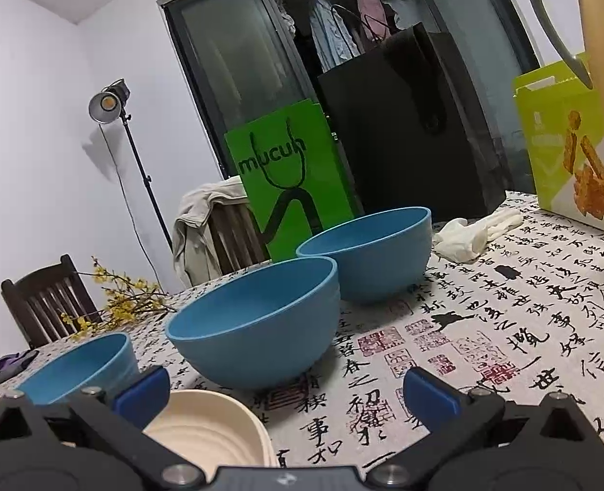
Relative to the camera, point (484, 32) sits at a depth of 2052 millimetres.
From point (497, 327) to point (378, 316) it is 122 millimetres.
Point (538, 138) has a depth from the camera of 413 millimetres.
From the viewpoint of this photo, point (6, 171) is 1048 millimetres away.
The distance from the camera to point (181, 53) is 1978 millimetres.
